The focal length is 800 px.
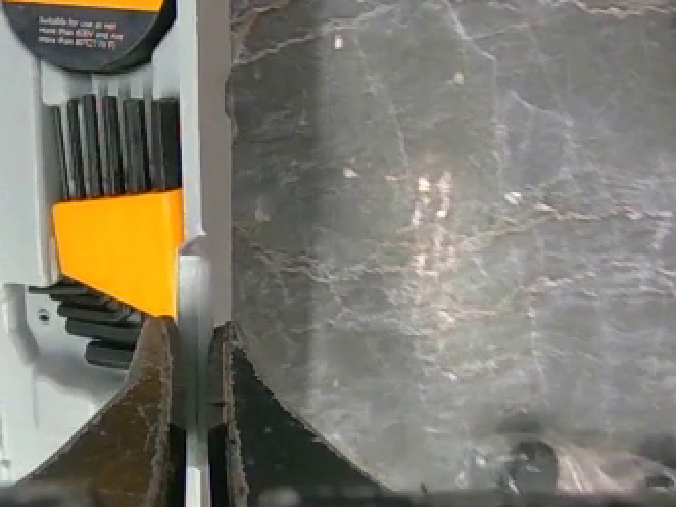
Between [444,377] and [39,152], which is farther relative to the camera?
[444,377]

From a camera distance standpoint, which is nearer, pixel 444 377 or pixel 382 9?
pixel 382 9

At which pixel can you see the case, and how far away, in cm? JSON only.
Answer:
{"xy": [211, 60], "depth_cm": 14.5}

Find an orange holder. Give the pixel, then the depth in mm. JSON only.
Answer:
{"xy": [117, 246], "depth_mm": 162}

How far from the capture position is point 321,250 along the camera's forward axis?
0.21 meters

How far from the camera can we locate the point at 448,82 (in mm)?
204

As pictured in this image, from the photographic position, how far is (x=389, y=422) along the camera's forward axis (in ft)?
0.75

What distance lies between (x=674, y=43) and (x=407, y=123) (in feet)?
0.21

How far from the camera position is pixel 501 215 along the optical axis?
0.700 ft

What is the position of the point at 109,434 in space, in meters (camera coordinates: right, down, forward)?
(-0.026, 0.021, 0.090)

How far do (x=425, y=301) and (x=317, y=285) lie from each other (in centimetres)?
2.9

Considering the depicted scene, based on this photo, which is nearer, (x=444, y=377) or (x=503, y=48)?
(x=503, y=48)

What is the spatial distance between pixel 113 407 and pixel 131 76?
0.08 m

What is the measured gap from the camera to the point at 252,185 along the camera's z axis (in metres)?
0.21

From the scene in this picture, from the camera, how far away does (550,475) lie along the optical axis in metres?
0.22

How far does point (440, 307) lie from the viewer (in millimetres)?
219

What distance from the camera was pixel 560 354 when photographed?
0.22m

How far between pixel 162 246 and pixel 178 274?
2.3 centimetres

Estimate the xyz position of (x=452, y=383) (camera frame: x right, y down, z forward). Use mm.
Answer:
(30, 35, 225)
